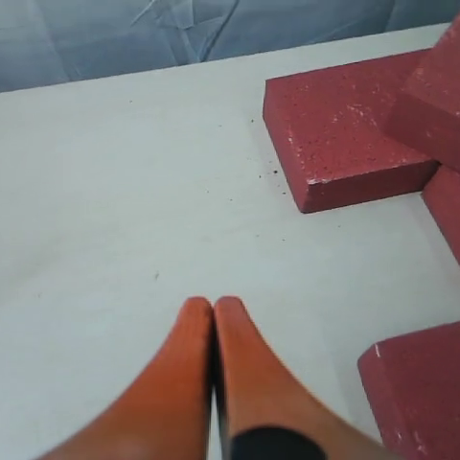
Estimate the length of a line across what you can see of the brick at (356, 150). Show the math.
Real size: about 12.4 cm
Edge pixels: (340, 66), (366, 200)
Size in the image = sqrt((366 - 340)^2 + (200 - 66)^2) = 136 px
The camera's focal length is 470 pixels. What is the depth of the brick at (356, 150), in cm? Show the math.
Distance from the camera = focal length * real size / size in the image = 470 * 12.4 / 136 = 42.9 cm
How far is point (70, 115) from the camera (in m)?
0.475
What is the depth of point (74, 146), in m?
0.455
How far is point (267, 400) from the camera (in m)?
0.072
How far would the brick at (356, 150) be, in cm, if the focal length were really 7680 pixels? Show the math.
Distance from the camera = focal length * real size / size in the image = 7680 * 12.4 / 136 = 700.2 cm
